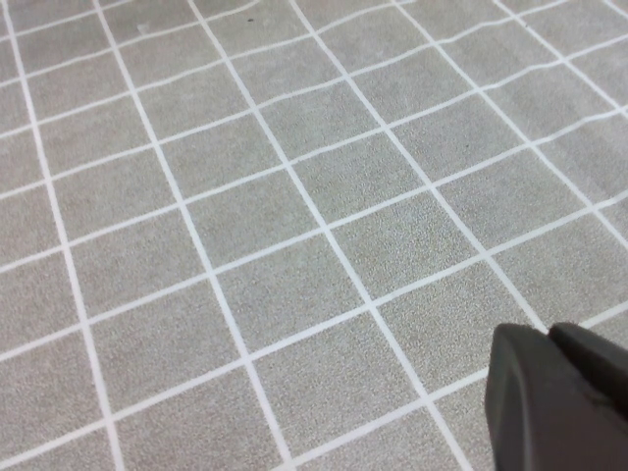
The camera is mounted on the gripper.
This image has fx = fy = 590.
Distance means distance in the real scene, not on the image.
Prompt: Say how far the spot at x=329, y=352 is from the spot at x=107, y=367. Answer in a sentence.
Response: Measured in 3D, the distance from the spot at x=329, y=352 to the spot at x=107, y=367 is 7.7 cm.

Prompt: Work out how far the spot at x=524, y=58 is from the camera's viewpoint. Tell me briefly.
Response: The spot at x=524, y=58 is at a depth of 28.6 cm.

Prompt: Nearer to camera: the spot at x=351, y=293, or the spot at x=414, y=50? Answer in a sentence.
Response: Of the spot at x=351, y=293 and the spot at x=414, y=50, the shallower in depth is the spot at x=351, y=293.

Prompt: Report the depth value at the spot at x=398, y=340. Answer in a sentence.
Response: From the viewpoint of this photo, the spot at x=398, y=340 is 20.7 cm away.

